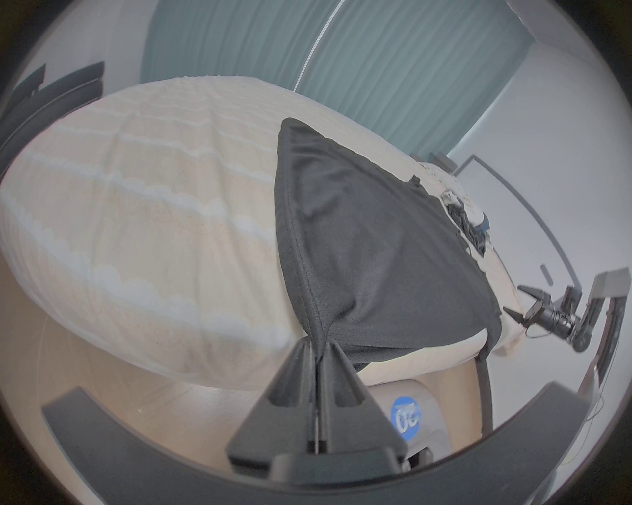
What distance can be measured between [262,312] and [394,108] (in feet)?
6.33

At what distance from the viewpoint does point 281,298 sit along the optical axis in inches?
4.30

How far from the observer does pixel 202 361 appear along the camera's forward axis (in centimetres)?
8.2

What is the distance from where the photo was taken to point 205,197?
4.79 inches

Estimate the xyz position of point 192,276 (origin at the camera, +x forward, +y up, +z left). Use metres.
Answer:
(0.089, -0.015, 0.074)

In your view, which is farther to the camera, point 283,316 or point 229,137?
point 229,137

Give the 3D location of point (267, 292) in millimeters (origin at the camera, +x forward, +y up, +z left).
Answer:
(107, -26, 31)

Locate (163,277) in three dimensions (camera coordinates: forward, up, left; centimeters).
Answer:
(8.0, -1.5, 9.0)

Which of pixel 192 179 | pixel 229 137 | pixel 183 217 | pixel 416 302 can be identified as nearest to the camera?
pixel 183 217

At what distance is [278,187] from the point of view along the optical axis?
168mm

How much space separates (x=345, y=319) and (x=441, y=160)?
87.31 inches

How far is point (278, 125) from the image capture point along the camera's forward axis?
289mm

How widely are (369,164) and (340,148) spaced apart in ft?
0.22

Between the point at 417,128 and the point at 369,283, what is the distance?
202.7cm

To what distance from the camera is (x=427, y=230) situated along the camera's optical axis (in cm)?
28.5

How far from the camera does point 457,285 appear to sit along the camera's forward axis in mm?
229

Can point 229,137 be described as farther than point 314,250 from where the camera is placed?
Yes

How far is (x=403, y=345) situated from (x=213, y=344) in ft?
0.50

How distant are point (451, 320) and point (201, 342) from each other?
0.889 feet

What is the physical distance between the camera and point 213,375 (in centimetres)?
8.7

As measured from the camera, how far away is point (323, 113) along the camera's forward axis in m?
0.63

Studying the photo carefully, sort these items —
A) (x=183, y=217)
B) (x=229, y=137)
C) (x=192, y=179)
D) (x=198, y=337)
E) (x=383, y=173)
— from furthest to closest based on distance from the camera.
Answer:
(x=383, y=173) → (x=229, y=137) → (x=192, y=179) → (x=183, y=217) → (x=198, y=337)
